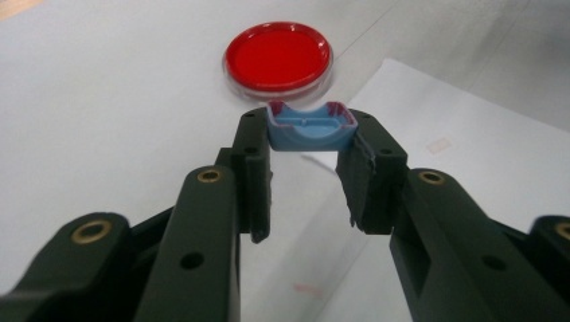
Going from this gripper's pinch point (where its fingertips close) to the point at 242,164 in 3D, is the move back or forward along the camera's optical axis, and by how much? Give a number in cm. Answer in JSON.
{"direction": "back", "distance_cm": 2.9}

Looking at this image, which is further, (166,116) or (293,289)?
(166,116)

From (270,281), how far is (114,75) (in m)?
0.199

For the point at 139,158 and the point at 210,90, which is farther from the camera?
the point at 210,90

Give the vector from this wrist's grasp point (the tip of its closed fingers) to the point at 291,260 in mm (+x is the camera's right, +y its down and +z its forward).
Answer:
(-2, 54, 35)

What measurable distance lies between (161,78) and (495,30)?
0.268 m

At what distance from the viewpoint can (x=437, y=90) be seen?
0.200 m

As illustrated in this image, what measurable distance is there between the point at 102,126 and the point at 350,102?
0.170 metres

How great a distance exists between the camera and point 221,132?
0.190 m

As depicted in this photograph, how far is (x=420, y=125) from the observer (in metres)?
0.184

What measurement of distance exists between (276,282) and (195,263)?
0.314ft

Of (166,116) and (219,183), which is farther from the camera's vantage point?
(166,116)

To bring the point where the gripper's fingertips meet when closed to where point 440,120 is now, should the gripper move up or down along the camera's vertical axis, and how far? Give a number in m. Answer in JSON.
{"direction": "up", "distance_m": 0.022}

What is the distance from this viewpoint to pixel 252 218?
0.081m

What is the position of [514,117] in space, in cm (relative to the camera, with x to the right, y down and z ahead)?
(14.5, -2.8, 18.4)

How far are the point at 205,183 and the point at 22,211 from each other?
163 mm

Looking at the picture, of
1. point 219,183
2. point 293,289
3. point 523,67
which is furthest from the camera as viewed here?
point 523,67

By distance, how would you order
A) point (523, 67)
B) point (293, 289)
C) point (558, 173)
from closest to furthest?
1. point (293, 289)
2. point (558, 173)
3. point (523, 67)

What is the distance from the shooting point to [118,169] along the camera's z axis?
0.179 m

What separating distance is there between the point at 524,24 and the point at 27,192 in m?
0.377

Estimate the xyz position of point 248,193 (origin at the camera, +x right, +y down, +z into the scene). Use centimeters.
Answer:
(-1.0, 0.9, 8.0)

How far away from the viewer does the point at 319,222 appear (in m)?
0.153

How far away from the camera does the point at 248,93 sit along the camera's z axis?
0.196 metres

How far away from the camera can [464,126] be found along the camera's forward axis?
18.2 centimetres

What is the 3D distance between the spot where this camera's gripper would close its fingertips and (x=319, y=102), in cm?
10.1

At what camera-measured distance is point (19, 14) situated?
28.8 centimetres

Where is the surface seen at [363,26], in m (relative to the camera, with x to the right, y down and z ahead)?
(0.066, -0.115, 0.246)
